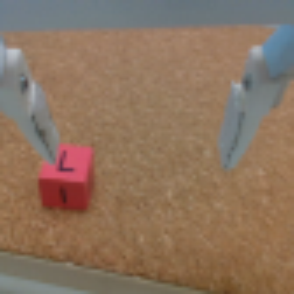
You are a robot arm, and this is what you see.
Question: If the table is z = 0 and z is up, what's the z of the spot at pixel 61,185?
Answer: Its height is 2.8cm.

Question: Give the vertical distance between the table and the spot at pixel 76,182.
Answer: It's 3.4cm up.

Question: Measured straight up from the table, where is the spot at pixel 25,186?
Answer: It's 0.0cm up.

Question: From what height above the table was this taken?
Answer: The camera is at 24.9cm.

